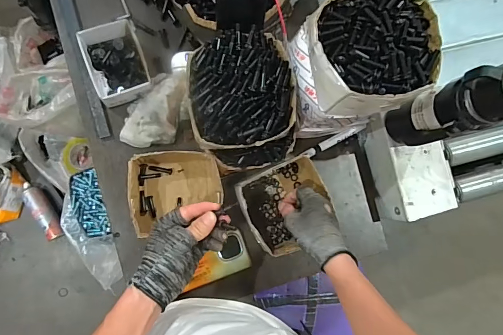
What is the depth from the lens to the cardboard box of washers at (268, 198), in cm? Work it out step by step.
Edges: (257, 173), (296, 251)
True size across the view: about 15.2 cm
Apparent size = sqrt((296 - 257)^2 + (251 - 173)^2) = 87 px
Focal length: about 360 px
Depth = focal length * true size / apparent size = 360 * 15.2 / 87 = 62.9 cm
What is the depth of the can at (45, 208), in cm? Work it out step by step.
Edges: (25, 184), (59, 237)
True size across the view: about 21.0 cm
Apparent size = sqrt((59 - 25)^2 + (237 - 184)^2) = 63 px
Depth = focal length * true size / apparent size = 360 * 21.0 / 63 = 120.0 cm
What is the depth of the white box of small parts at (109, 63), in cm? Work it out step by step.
Edges: (102, 24), (129, 103)
True size across the view: about 14.1 cm
Apparent size = sqrt((129 - 102)^2 + (103 - 24)^2) = 83 px
Depth = focal length * true size / apparent size = 360 * 14.1 / 83 = 61.2 cm
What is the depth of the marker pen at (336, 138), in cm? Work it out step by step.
Edges: (301, 157), (366, 123)
True size across the view: about 13.6 cm
Apparent size = sqrt((366 - 301)^2 + (157 - 123)^2) = 73 px
Depth = focal length * true size / apparent size = 360 * 13.6 / 73 = 67.1 cm
